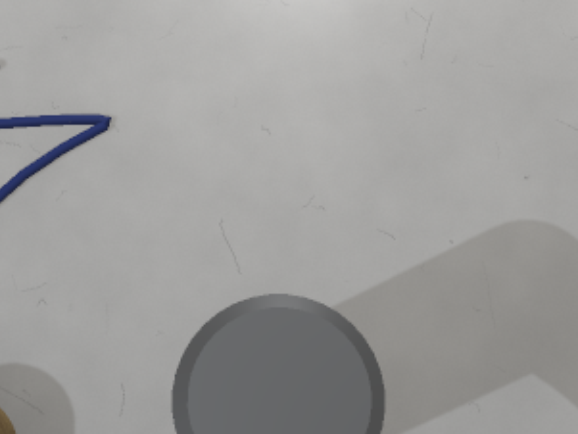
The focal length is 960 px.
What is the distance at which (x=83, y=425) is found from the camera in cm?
35.8

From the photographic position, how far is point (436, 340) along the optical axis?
1.225ft

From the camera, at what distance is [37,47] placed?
393 millimetres

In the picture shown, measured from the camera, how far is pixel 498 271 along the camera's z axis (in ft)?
1.252

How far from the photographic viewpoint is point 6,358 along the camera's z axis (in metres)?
0.362

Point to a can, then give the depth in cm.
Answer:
(279, 402), 23.2 cm

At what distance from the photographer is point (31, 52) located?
39.3 cm

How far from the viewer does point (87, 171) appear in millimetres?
382

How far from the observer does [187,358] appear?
9.29 inches
